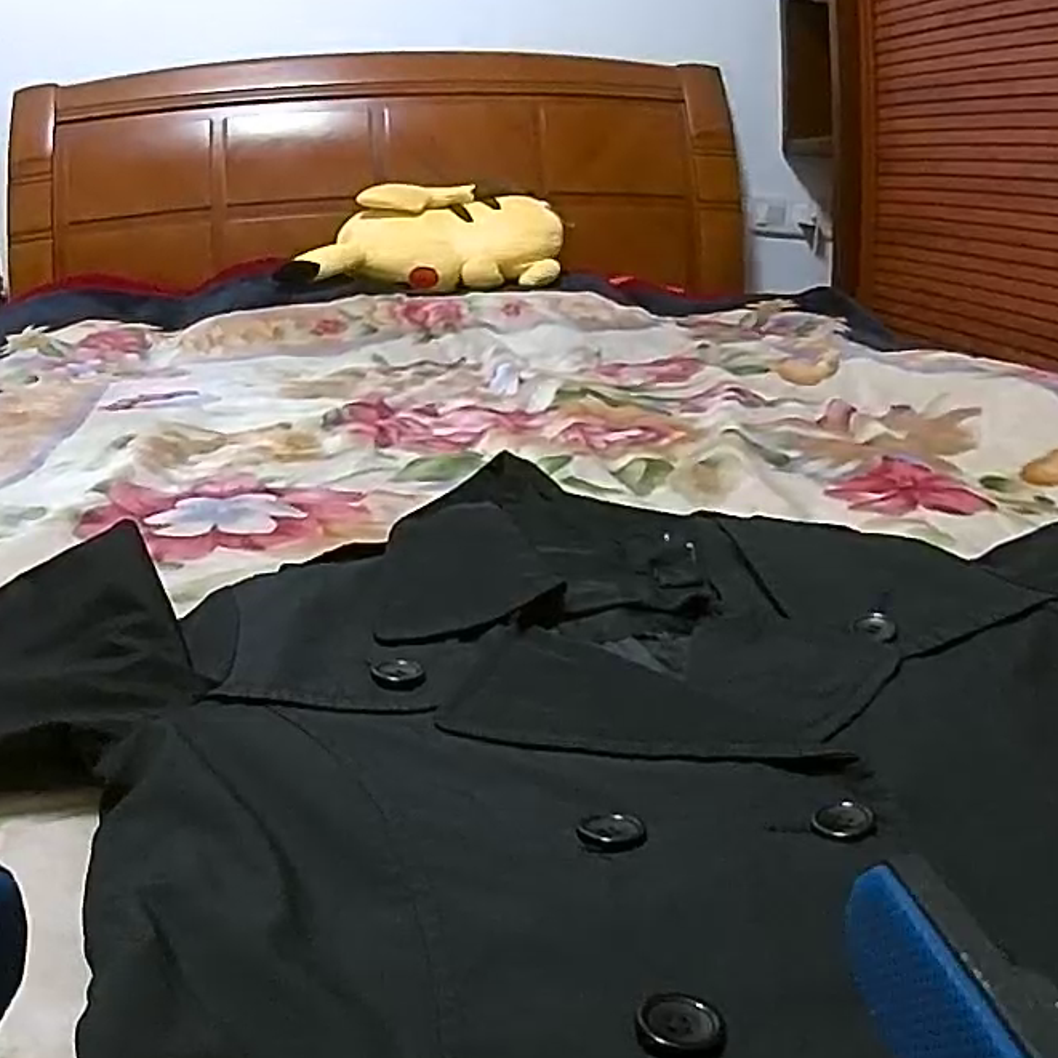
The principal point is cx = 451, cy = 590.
> In cm, what is the displacement from the camera's optical center to the black double-breasted coat? Use the axes x right, y up, z forward.
[1.0, -9.0, 29.8]
> Where in 3D space is the yellow plush toy, relative to the camera? Use the camera axes x right, y up, z forward and give the answer in cm.
[2.6, 59.9, 161.4]
